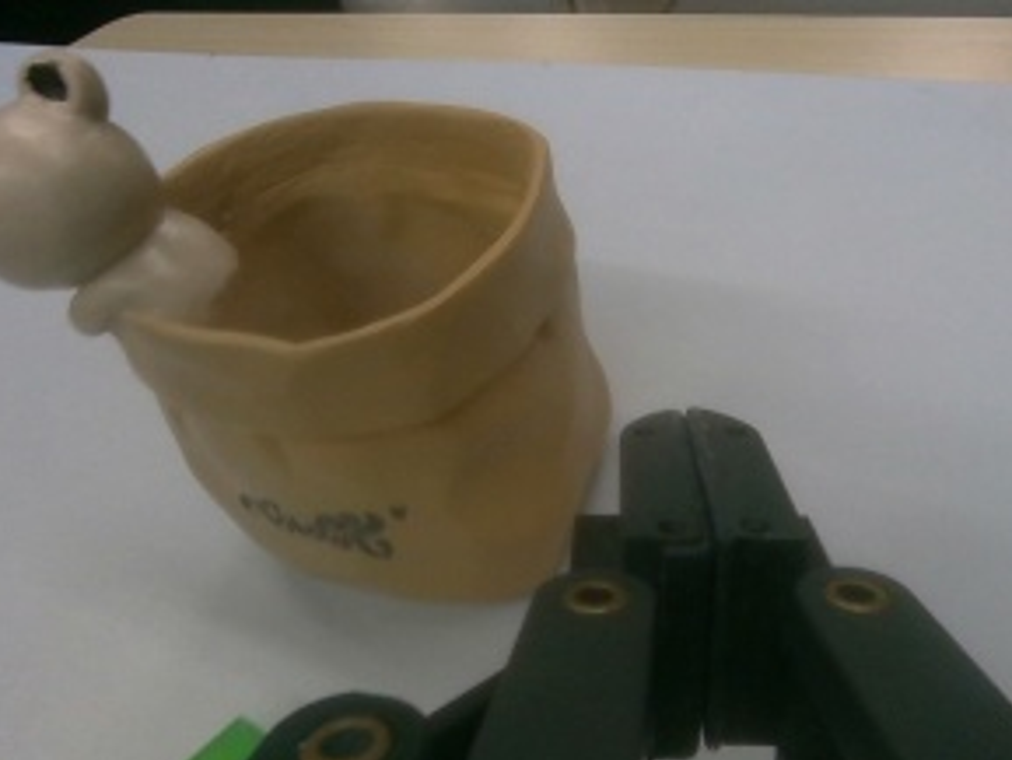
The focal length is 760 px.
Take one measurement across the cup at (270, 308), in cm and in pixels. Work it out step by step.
Real span ≈ 7.8 cm
Opposite edges: (239, 522), (299, 116)
Apparent span = √((299 - 239)² + (522 - 116)²) = 410 px
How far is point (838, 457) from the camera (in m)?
0.170
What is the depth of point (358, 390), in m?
0.110
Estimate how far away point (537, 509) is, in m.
0.145
